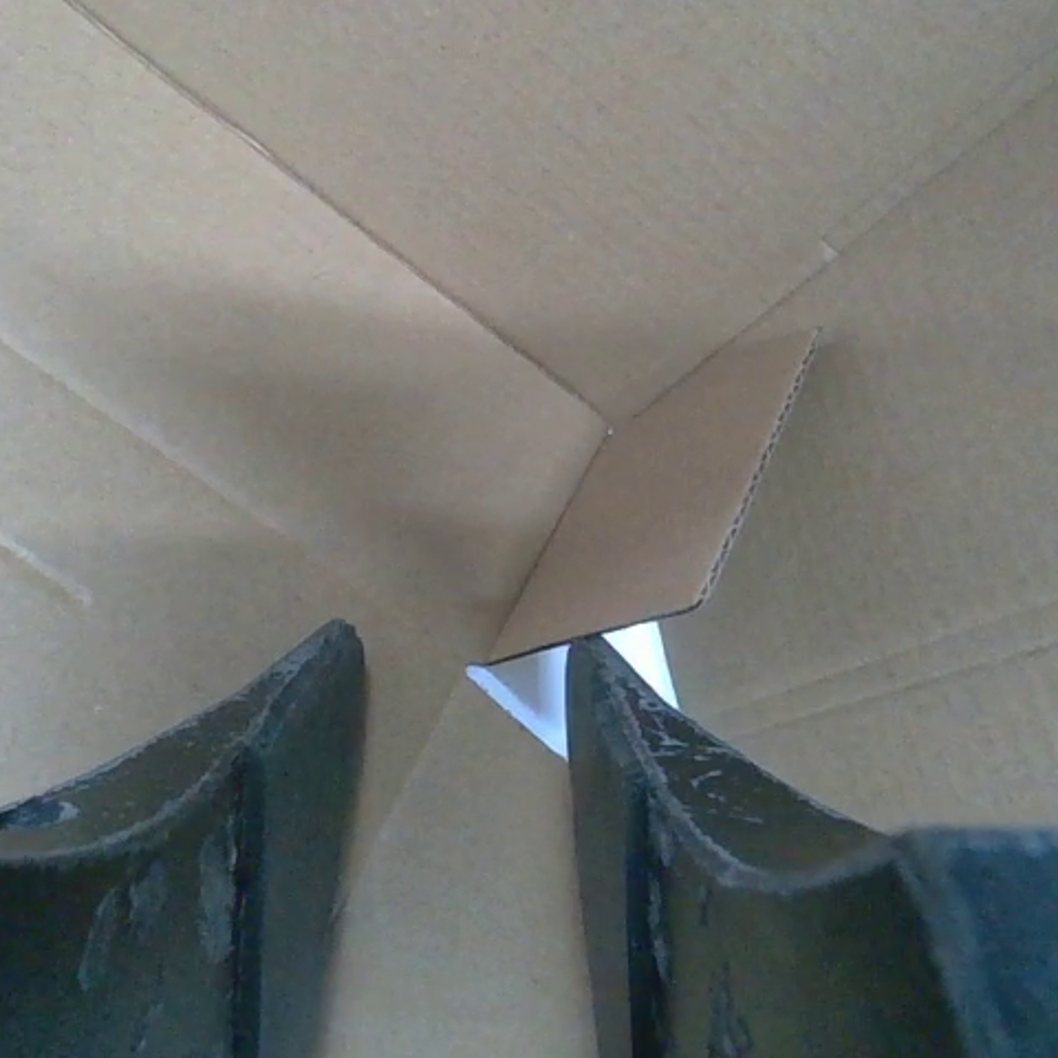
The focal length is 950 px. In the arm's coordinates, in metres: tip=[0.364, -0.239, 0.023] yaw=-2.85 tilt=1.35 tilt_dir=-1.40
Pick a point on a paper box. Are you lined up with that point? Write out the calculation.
Paper box: at (117, 397)
Where the gripper would land if lowered straight down: (308, 734)
Gap right in the image ≈ -0.051 m
Gap up in the image ≈ 0.069 m
Image right, in the arm's axes = (cos(yaw), sin(yaw)) = (cos(-2.85), sin(-2.85)) = (-0.958, -0.287)
Image up, in the arm's axes = (-sin(yaw), cos(yaw)) = (0.287, -0.958)
Move = gap right * image right + gap up * image up = -0.051 * (-0.958, -0.287) + 0.069 * (0.287, -0.958) = (0.069, -0.051) m
New position = tip + move = (0.364, -0.239) + (0.069, -0.051) = (0.433, -0.290) m
Distance to move = sqrt(0.069^2 + (-0.051)^2) = 0.086 m
Lined up (within 0.02 m)? 0.086 >= 0.02, so no
